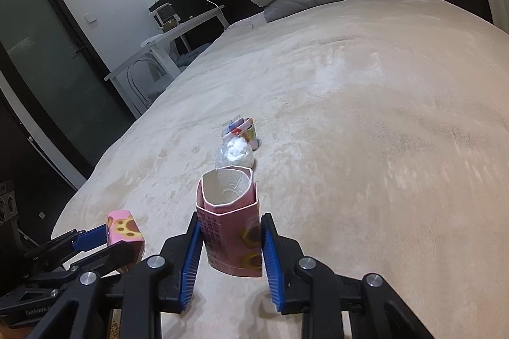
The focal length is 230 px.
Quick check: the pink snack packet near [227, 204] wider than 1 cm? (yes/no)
Yes.

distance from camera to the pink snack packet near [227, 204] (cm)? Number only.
9.6

